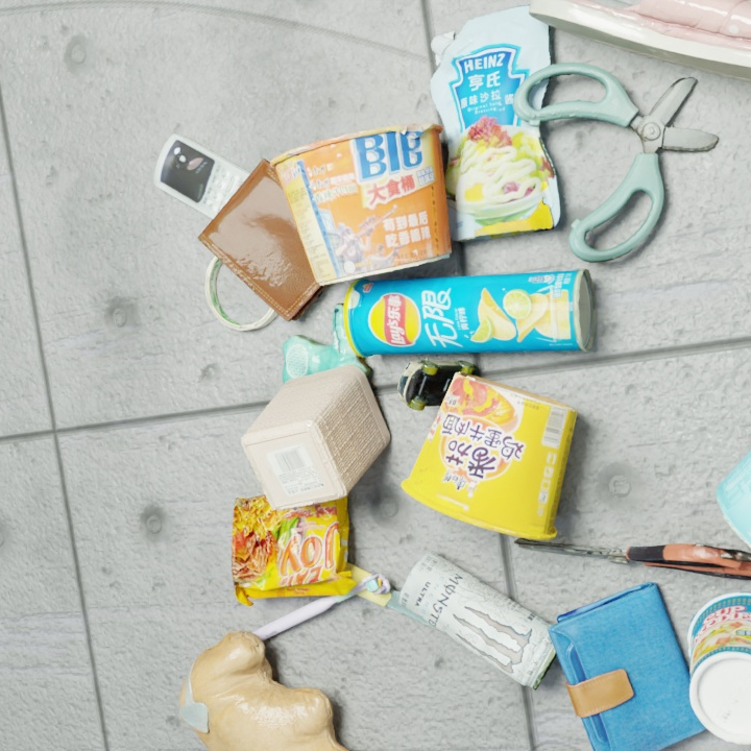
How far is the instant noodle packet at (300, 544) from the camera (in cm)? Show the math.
Opposite edges: (231, 550), (348, 550)
True size parallel to the image plane: about 11.3 cm
Size in pixels = 348 - 231 = 117 px
Focal length: about 960 px
Depth = focal length * true size / size in pixels = 960 * 11.3 / 117 = 92.7 cm
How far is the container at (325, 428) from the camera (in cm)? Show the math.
Opposite edges: (251, 466), (382, 413)
True size parallel to the image plane: about 12.8 cm
Size in pixels = sqrt((382 - 251)^2 + (466 - 413)^2) = 141 px
Depth = focal length * true size / size in pixels = 960 * 12.8 / 141 = 87.1 cm
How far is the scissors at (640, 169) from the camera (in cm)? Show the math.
Opposite edges: (553, 63), (630, 253)
True size parallel to the image plane: about 16.9 cm
Size in pixels = sqrt((630 - 553)^2 + (253 - 63)^2) = 205 px
Depth = focal length * true size / size in pixels = 960 * 16.9 / 205 = 79.1 cm
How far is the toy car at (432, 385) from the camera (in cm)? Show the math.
Opposite edges: (402, 374), (477, 374)
True size parallel to the image plane: about 6.5 cm
Size in pixels = 477 - 402 = 75 px
Depth = focal length * true size / size in pixels = 960 * 6.5 / 75 = 83.2 cm
